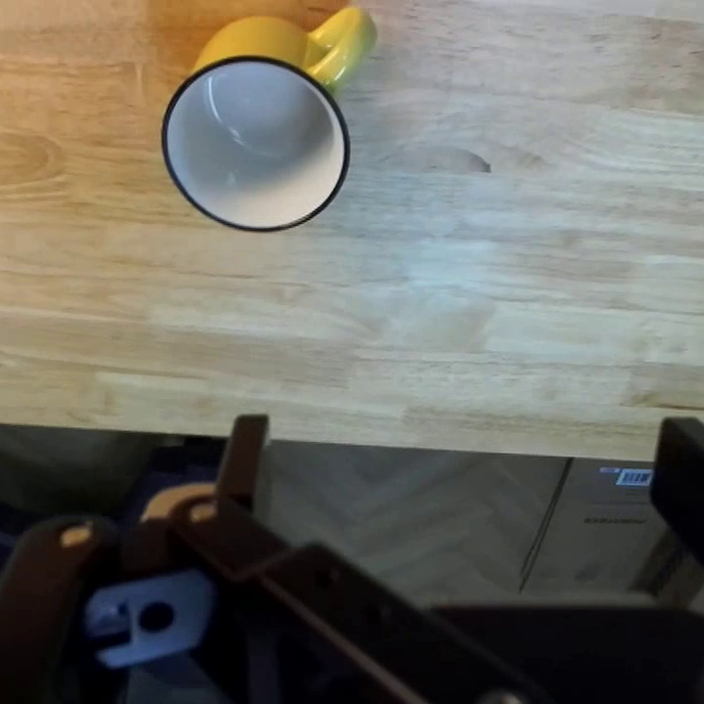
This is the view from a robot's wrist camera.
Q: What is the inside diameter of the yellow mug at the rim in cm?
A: 8.8 cm
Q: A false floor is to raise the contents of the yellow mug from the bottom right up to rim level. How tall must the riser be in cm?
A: 8.2 cm
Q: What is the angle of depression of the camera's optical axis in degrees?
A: 48 degrees
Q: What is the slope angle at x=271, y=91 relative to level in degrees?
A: 1 degree
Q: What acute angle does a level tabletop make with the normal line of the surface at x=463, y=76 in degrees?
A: 90 degrees
